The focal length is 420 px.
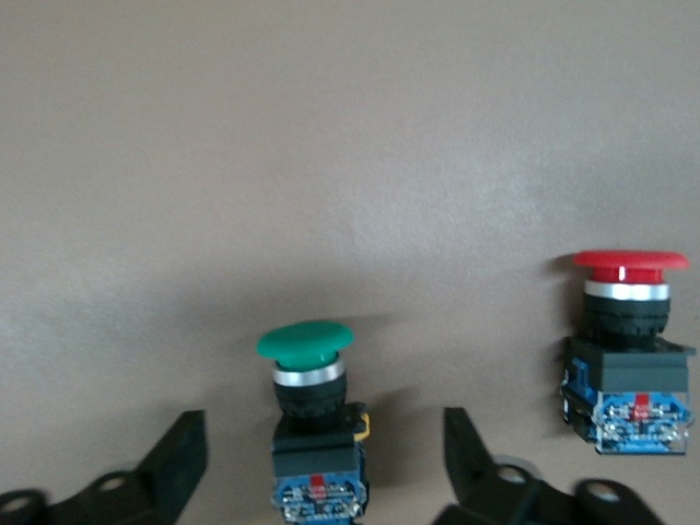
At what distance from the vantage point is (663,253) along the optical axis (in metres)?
0.159

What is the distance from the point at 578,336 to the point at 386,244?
9.1 centimetres

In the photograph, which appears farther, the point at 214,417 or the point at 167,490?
the point at 214,417

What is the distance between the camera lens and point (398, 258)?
186mm

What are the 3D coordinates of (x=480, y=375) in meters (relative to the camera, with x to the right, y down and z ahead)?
(0.056, 0.049, 0.186)

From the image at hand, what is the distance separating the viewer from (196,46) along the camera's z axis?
187mm

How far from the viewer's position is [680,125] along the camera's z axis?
182mm

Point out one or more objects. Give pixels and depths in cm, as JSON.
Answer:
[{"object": "button", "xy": [308, 422], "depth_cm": 16.3}]

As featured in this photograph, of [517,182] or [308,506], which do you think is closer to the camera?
[308,506]

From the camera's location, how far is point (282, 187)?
18.7 cm

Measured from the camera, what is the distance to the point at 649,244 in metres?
0.183

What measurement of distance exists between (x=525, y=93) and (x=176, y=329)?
0.610ft

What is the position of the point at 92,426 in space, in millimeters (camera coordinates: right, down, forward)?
(-118, 73, 190)

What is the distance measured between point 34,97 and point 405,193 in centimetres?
17.2

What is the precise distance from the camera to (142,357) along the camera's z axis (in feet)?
0.621

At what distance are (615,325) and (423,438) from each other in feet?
0.300

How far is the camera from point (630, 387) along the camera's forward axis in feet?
0.517
